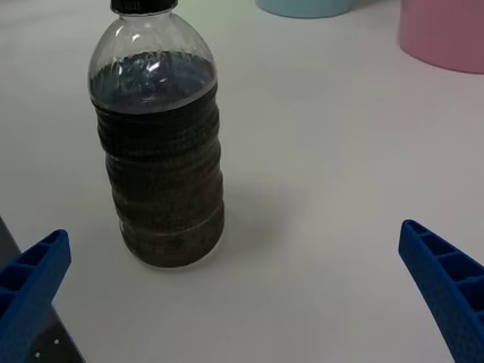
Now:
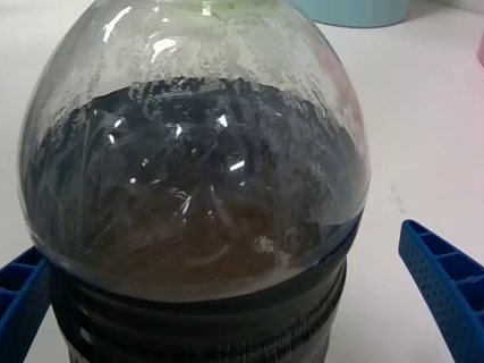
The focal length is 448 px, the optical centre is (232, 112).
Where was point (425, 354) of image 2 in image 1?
[299, 205]
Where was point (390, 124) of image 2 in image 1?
[315, 87]
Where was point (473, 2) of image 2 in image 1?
out of view
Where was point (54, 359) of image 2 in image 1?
[96, 211]
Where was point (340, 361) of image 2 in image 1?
[251, 209]
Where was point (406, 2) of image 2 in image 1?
out of view
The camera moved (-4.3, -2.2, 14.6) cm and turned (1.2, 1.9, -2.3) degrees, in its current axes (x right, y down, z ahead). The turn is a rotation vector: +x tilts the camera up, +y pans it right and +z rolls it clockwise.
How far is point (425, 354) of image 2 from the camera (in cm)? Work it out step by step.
In image 1: (299, 205)
Lens distortion: small
With the camera's turn undone = (299, 205) rotated by (-1.2, -1.9, 2.3) degrees = (280, 217)
Shift in x = 280 - 425 = -145 px
Pixels from centre = 280 - 232 = 48 px
Depth = (focal length * move right - pixels from centre * move ahead) / shift = (448 * (-4.3) - 48 * 14.6) / (-145) = (-1926.4 - 700.8) / (-145) = -2627.2 / (-145) = 18.1 cm
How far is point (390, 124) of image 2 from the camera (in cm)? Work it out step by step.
In image 1: (315, 87)
Lens distortion: small
With the camera's turn undone = (315, 87) rotated by (-1.2, -1.9, 2.3) degrees = (300, 100)
Shift in x = 300 - 390 = -90 px
Pixels from centre = 300 - 232 = 68 px
Depth = (focal length * move right - pixels from centre * move ahead) / shift = (448 * (-4.3) - 68 * 14.6) / (-90) = (-1926.4 - 992.8) / (-90) = -2919.2 / (-90) = 32.4 cm
